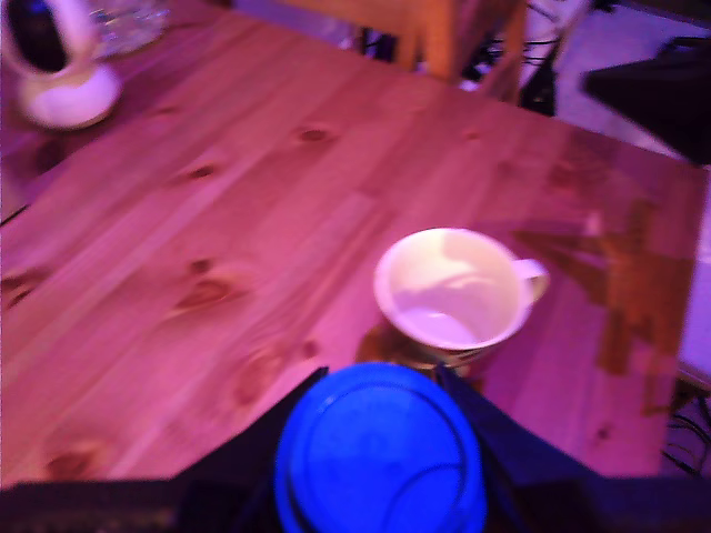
> which is nearer, the blue capsule or the open cup
the blue capsule
> Can you estimate how wide the open cup actually is in m? A rough figure will do.
0.08 m
